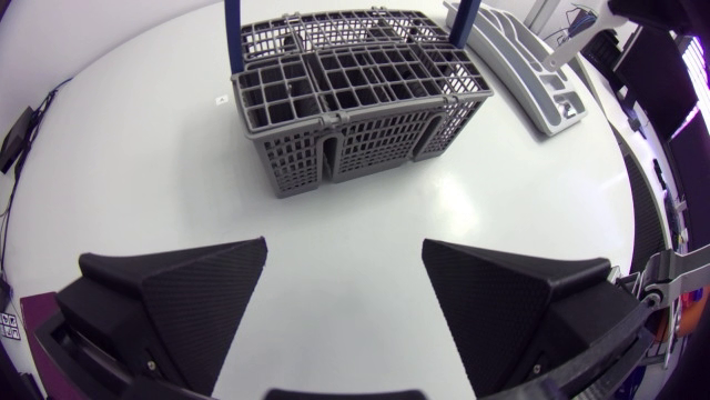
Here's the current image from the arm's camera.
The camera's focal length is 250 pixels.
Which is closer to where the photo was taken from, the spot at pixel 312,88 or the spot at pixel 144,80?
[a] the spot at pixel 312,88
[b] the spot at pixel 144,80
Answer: a
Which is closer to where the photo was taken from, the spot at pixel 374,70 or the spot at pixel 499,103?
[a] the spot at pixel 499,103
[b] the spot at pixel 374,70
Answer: b
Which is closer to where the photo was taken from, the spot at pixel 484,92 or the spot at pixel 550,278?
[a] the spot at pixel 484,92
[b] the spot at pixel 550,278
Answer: b
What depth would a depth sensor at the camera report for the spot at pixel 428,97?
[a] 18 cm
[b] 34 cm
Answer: a
